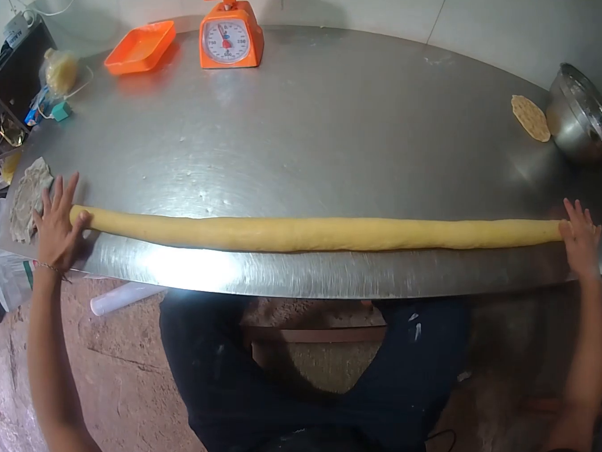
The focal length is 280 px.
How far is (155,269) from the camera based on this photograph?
348 mm

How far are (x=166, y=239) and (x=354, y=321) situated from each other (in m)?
0.919

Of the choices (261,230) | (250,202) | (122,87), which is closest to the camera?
(261,230)

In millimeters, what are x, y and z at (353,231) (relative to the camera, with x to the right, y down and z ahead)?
(66, 7, 339)

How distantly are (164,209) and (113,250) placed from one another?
110 mm

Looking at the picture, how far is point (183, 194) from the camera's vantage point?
1.257ft

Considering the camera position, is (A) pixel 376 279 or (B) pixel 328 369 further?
(B) pixel 328 369

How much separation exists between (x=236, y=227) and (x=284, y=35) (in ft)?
1.552

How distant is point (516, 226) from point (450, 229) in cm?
13.8

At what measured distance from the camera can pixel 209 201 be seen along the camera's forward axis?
382mm

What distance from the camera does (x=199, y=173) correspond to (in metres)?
0.394

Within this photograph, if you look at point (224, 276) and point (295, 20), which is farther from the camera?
point (295, 20)

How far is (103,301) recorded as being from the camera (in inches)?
37.59

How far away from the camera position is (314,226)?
337 millimetres

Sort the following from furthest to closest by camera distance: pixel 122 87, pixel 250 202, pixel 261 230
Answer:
1. pixel 122 87
2. pixel 250 202
3. pixel 261 230

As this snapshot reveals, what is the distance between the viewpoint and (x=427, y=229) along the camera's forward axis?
13.37 inches

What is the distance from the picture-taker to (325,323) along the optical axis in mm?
1059

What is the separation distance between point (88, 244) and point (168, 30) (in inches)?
18.73

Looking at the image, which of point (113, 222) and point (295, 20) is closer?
point (113, 222)

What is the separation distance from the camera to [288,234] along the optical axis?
0.334 m

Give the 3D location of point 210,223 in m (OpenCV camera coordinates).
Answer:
(-0.114, -0.002, 0.332)

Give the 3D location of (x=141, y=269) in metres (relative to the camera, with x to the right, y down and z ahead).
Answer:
(-0.233, 0.063, 0.348)

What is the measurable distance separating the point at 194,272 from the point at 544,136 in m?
0.808
